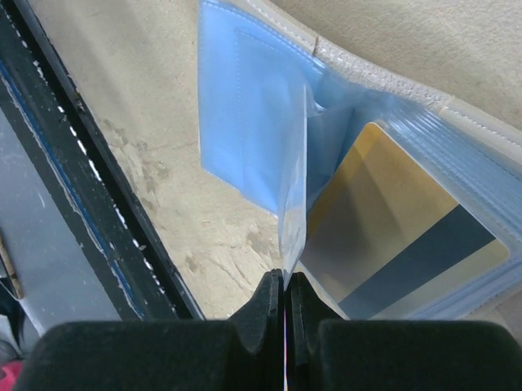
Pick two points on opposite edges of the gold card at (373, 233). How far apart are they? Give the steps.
True size ≈ 5.9 cm
Endpoints: (325, 188), (438, 295)
Size in the image = √((438 − 325)² + (295 − 188)²) = 156 px
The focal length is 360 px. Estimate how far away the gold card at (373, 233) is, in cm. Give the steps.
Distance from the camera = focal length × true size ÷ size in the image = 360 × 5.9 ÷ 156 = 13.6 cm
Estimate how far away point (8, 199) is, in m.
0.46
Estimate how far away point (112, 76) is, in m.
0.23
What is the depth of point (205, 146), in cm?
19.3
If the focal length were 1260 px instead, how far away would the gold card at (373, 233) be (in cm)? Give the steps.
Distance from the camera = focal length × true size ÷ size in the image = 1260 × 5.9 ÷ 156 = 47.7 cm
